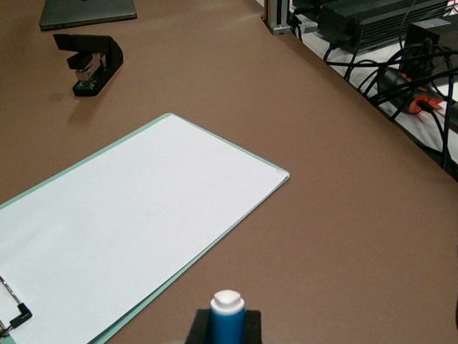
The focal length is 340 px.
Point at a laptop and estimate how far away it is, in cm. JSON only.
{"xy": [62, 13], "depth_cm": 77.8}
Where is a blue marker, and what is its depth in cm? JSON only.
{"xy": [227, 303], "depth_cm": 14.5}
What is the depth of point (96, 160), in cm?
41.9
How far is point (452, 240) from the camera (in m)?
0.325
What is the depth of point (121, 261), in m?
0.313
